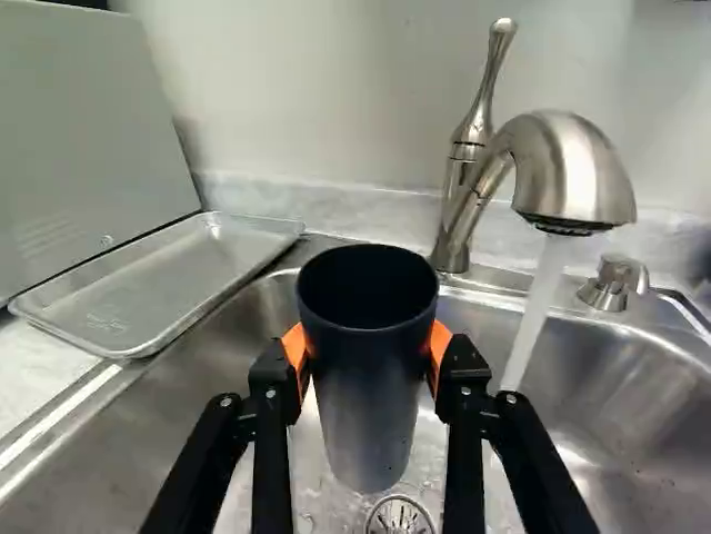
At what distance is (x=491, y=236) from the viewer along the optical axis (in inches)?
16.49

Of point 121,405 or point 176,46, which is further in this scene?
point 176,46

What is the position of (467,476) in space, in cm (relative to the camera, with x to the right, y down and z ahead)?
(3.5, 6.7, 9.0)

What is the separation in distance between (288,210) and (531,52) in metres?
0.43

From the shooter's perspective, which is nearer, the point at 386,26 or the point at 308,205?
the point at 386,26

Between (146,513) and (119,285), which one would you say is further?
(119,285)

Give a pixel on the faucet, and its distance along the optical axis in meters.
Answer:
[571,168], 0.120 meters

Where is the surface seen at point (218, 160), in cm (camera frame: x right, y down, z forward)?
(-29.5, -23.7, 52.7)

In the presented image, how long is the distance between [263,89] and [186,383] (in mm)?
450

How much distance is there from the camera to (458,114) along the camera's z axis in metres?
0.37

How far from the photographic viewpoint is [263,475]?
0.09 m

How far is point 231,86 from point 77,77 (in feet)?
0.66

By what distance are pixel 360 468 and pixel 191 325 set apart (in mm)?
232

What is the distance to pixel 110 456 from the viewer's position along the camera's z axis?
225 millimetres

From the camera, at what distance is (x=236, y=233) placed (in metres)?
0.51

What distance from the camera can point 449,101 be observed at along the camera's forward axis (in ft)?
1.21

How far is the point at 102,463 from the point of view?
219 mm

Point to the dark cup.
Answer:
[369,377]

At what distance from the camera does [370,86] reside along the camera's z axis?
38.5cm
